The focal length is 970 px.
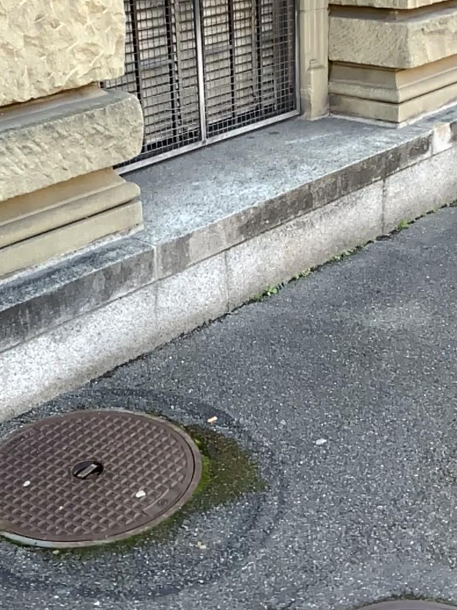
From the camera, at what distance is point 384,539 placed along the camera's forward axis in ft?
8.20

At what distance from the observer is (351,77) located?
4562 millimetres

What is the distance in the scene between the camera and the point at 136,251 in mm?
3273

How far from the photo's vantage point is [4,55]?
9.24 ft

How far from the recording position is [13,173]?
2882 millimetres

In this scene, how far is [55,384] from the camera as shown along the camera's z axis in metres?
3.16

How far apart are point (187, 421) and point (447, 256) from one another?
5.53 ft

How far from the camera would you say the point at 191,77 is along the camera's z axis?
4276mm

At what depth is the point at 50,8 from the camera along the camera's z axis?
289cm

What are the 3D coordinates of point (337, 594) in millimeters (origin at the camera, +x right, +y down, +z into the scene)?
(256, 671, 2317)

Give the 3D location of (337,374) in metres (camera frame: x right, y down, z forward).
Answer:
(0.37, 0.23, 3.26)

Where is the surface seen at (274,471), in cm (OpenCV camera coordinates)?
(13, 46, 277)

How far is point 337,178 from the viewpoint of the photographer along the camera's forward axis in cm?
409
